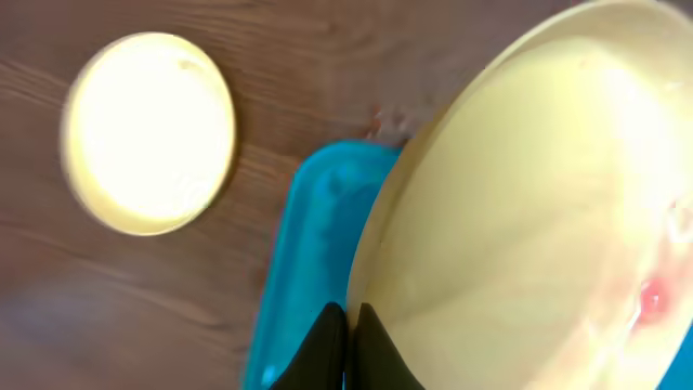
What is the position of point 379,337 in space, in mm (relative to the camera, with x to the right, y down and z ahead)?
(6, 29, 73)

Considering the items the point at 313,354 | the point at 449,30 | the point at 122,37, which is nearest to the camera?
the point at 313,354

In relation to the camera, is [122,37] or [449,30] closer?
[449,30]

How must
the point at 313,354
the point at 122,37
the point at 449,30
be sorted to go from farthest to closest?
the point at 122,37 > the point at 449,30 > the point at 313,354

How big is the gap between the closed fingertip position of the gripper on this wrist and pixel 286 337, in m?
0.235

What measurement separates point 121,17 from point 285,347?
359 mm

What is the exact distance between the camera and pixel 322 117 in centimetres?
30.5

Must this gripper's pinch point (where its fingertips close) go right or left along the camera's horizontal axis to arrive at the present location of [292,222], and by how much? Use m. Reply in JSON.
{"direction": "left", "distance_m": 0.047}

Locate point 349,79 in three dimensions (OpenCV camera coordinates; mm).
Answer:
(1, -100, 301)

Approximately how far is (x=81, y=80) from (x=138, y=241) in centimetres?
16.7

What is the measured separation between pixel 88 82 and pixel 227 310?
10.28 inches

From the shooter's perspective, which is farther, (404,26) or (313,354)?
(404,26)

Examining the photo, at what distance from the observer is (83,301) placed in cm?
35.4

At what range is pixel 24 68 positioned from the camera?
0.375 m

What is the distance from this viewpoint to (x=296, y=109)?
310 millimetres

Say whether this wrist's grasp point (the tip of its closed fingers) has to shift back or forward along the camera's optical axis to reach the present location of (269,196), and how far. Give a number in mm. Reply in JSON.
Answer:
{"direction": "forward", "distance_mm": 218}

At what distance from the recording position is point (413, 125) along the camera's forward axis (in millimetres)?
289

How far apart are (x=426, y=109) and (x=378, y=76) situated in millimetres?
49

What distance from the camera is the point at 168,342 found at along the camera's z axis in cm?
33.3

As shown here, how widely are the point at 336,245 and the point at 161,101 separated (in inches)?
8.57

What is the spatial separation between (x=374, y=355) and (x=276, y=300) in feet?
0.847

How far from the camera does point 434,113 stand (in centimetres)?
28.5

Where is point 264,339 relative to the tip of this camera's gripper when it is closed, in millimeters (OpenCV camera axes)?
(-72, 92, 213)

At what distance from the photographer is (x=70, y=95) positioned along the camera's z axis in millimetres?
362

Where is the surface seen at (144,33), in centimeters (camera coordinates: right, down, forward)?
(-20.2, -16.2, 34.4)

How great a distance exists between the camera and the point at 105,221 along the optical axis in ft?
1.096
